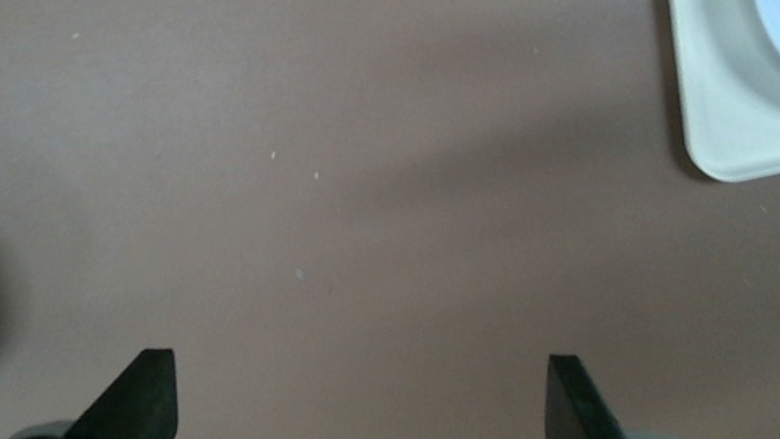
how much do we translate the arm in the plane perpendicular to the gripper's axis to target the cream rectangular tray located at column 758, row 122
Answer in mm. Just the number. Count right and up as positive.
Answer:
268, 57
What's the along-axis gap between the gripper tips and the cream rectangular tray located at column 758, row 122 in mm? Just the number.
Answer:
297
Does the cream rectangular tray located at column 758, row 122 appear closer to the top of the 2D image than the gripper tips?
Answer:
yes
